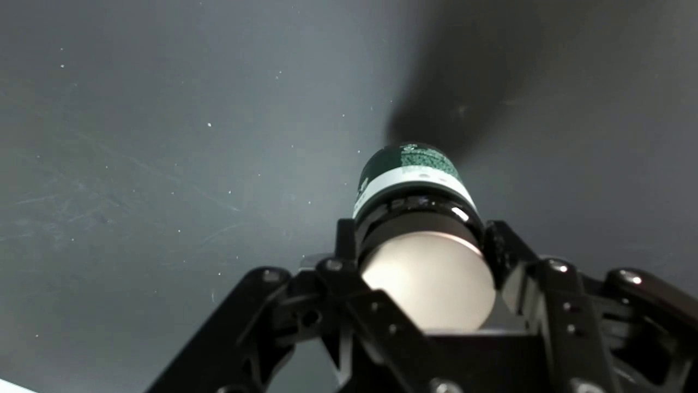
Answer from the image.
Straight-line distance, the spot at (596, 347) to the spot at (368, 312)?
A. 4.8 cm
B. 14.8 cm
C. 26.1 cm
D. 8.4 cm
A. 4.8 cm
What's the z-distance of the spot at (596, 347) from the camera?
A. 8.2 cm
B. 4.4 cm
A. 8.2 cm
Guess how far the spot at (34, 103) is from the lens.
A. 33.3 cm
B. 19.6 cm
A. 33.3 cm
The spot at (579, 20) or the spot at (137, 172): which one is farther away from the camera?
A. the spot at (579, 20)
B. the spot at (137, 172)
B. the spot at (137, 172)
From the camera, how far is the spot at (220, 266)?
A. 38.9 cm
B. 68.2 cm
A. 38.9 cm
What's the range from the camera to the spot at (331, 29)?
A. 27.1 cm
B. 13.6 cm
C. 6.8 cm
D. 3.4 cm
A. 27.1 cm
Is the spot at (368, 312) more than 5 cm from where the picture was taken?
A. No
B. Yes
B. Yes
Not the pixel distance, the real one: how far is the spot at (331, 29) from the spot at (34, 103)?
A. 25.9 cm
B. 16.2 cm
A. 25.9 cm
